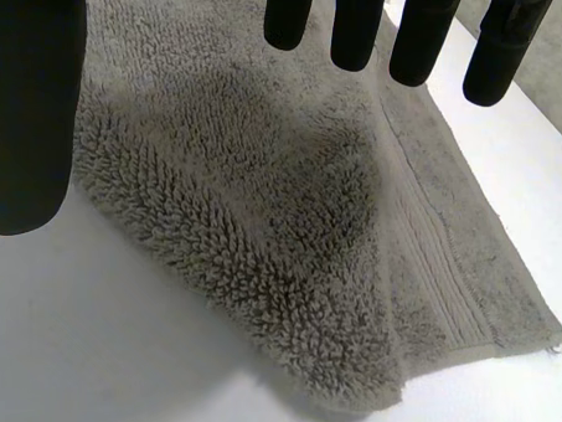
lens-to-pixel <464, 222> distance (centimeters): 26.8
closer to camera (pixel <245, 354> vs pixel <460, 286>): pixel <245, 354>
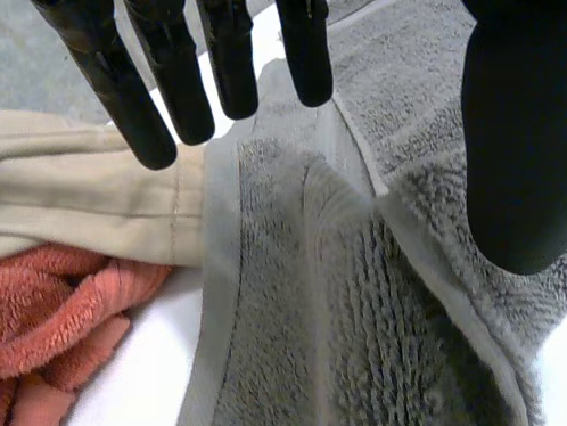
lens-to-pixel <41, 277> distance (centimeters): 19.7
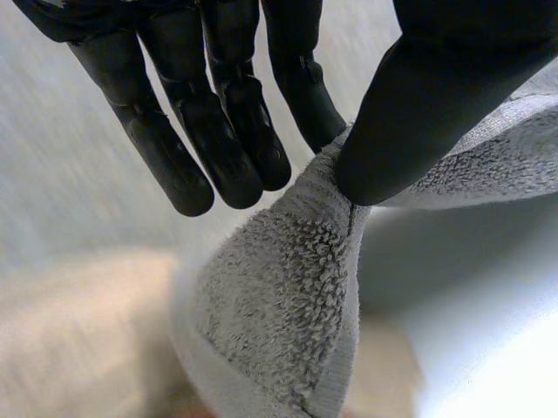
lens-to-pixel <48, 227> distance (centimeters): 51.8
